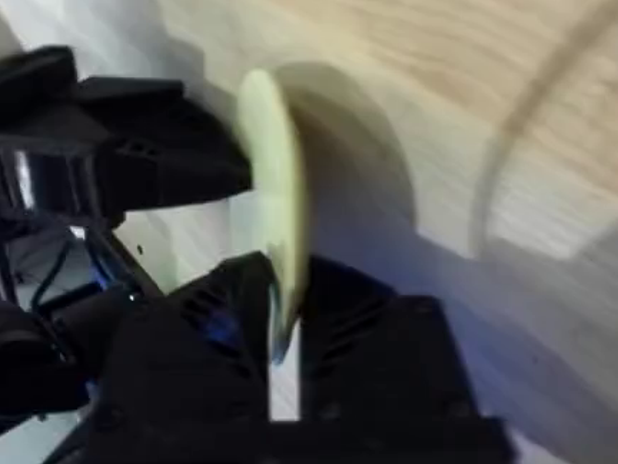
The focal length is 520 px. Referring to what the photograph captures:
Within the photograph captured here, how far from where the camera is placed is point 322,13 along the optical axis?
18.5 centimetres

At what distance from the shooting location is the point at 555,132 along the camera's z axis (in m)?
0.142

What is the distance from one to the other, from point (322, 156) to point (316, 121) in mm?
15

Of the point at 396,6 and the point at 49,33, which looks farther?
the point at 49,33

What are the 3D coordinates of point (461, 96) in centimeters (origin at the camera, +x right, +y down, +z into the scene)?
(4.5, -4.0, 15.8)

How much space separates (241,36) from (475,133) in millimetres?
114

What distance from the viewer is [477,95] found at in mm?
155

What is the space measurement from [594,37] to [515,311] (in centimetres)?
8.3

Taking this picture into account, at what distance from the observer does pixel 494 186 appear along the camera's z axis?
0.527 ft

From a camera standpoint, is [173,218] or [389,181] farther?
[173,218]

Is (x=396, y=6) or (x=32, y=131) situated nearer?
(x=396, y=6)

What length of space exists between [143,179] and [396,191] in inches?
3.87

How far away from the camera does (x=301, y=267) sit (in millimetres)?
169

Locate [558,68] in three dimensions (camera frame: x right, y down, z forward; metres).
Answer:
(0.063, -0.042, 0.136)

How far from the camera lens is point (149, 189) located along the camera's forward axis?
20.7cm

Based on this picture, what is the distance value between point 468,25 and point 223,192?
113 millimetres

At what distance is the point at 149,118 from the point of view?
9.49 inches

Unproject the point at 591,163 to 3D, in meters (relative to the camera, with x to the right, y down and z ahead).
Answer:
(0.072, -0.018, 0.138)

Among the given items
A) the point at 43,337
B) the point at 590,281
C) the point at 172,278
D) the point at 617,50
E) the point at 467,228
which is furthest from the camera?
the point at 172,278

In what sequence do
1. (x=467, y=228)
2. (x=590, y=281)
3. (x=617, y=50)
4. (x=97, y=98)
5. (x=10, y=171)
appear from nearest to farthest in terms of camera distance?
(x=617, y=50) < (x=590, y=281) < (x=467, y=228) < (x=10, y=171) < (x=97, y=98)

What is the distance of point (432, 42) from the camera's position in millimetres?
158

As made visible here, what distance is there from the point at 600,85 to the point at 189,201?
0.148 metres

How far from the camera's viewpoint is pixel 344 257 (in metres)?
0.223
